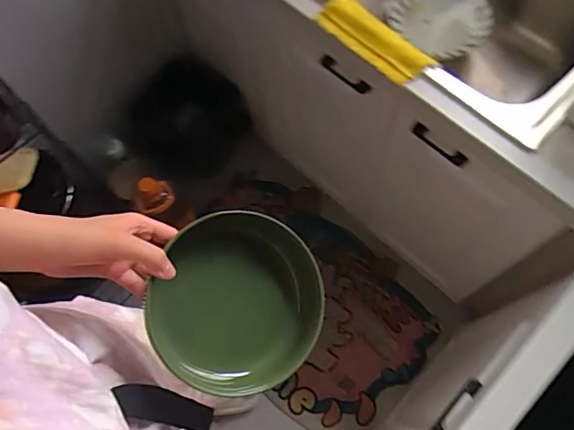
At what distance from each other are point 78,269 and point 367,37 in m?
0.580

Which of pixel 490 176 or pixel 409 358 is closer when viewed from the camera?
pixel 490 176

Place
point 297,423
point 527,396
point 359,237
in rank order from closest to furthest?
1. point 527,396
2. point 297,423
3. point 359,237

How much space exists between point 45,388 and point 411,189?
0.888 meters

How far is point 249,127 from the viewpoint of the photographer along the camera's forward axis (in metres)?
1.511

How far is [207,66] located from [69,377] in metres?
1.164

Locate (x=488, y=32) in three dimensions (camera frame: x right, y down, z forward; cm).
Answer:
(38.3, -34.7, 95.4)

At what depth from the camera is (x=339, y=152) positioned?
4.042 ft

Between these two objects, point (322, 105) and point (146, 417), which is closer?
point (146, 417)

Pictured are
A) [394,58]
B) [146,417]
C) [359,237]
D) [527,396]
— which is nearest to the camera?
[146,417]

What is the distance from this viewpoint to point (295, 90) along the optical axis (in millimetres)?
1184

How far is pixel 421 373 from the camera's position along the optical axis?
4.423 ft

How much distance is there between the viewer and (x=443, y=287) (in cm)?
135.8

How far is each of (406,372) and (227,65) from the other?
965 mm

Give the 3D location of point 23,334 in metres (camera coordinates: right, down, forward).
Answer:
(-0.156, 0.071, 0.297)

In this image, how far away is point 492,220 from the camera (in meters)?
0.929

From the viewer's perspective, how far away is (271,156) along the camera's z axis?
5.061 ft

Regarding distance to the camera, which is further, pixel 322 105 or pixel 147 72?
pixel 147 72

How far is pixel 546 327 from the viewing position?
66.9 centimetres

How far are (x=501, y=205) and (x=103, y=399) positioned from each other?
72.8 cm

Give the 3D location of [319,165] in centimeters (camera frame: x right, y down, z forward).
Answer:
(9.1, -13.9, 139.9)

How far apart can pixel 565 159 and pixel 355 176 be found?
56.2cm

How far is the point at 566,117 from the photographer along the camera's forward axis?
761mm
